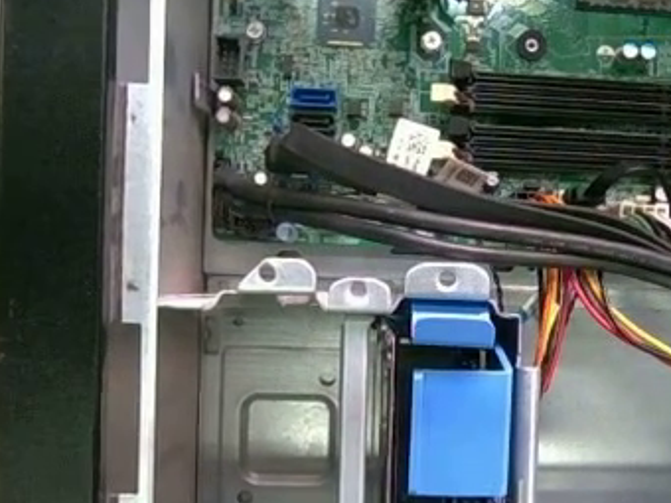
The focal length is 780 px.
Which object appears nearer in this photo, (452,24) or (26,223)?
(26,223)

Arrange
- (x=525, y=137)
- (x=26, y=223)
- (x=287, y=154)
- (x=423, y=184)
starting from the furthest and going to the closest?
1. (x=525, y=137)
2. (x=287, y=154)
3. (x=423, y=184)
4. (x=26, y=223)

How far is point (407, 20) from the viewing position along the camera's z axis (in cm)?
30.3

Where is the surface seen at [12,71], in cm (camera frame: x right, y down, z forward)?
(-5.6, -3.1, 14.8)

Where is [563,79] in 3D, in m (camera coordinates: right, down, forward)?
(0.087, -0.066, 0.295)

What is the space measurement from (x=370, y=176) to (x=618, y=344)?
14.4cm

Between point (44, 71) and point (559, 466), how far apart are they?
0.247 meters

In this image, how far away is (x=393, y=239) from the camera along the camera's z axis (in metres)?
0.233

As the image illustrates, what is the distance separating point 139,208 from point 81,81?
24mm

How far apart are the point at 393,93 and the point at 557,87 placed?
0.206 ft

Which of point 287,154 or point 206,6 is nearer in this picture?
point 287,154

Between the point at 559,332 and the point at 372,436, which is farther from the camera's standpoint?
the point at 559,332

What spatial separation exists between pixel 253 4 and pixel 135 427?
19.9 cm

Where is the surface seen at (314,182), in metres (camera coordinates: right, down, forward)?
(-0.006, -0.024, 0.280)

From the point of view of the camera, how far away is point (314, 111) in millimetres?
299

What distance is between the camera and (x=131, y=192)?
0.501 ft

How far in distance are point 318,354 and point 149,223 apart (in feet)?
0.553

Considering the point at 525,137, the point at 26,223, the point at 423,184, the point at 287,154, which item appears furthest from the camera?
the point at 525,137

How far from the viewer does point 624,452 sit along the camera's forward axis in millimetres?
308

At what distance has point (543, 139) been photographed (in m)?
0.293

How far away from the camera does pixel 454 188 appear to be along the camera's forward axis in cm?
22.9

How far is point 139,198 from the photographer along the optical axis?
15.3 centimetres

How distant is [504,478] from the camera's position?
15.6 cm
